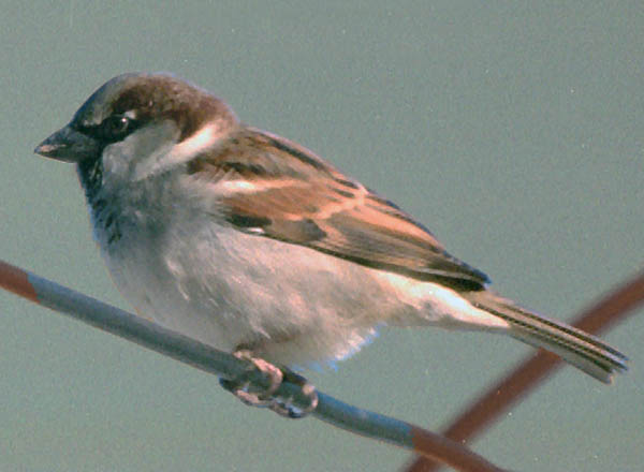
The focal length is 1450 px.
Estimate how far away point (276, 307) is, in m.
0.343
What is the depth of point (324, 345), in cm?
35.6
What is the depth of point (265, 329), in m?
0.346
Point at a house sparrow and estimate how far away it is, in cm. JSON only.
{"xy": [267, 236], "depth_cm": 35.0}
